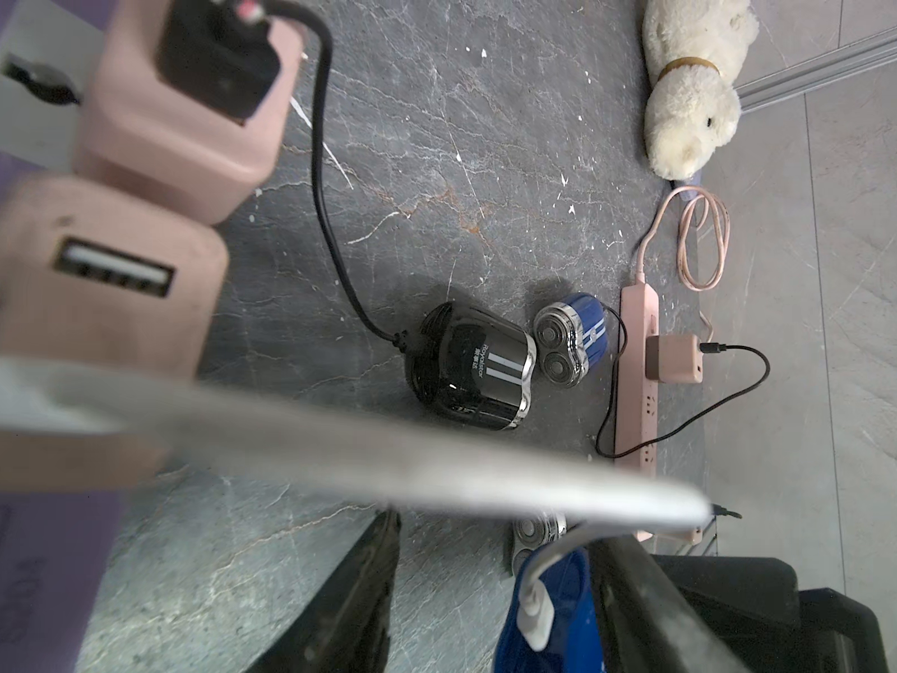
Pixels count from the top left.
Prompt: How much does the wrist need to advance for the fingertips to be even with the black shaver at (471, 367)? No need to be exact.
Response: About 3 inches.

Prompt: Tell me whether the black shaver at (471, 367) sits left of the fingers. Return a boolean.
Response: True

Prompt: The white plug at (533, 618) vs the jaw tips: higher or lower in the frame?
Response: Lower.

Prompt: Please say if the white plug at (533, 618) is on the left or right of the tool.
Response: Right.

